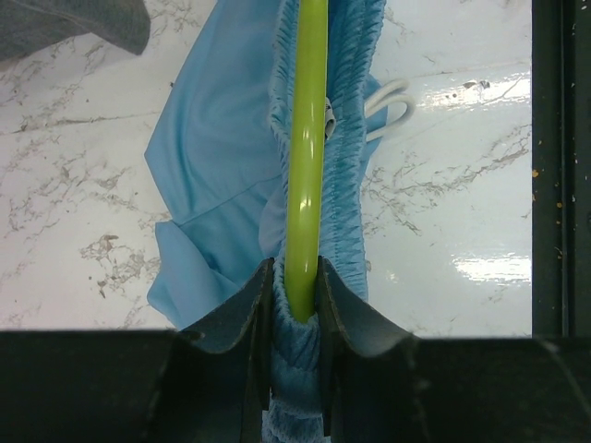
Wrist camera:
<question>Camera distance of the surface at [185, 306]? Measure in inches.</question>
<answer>12.8</answer>
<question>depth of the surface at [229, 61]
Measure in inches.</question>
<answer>12.5</answer>
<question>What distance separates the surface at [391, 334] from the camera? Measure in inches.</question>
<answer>2.9</answer>
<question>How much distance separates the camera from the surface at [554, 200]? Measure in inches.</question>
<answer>11.8</answer>
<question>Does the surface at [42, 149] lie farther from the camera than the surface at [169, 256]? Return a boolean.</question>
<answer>True</answer>
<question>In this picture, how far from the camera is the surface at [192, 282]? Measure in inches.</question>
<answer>12.9</answer>
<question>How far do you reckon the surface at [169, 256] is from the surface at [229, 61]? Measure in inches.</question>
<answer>7.3</answer>
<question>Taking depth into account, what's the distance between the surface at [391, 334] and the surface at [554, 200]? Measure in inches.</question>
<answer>11.8</answer>
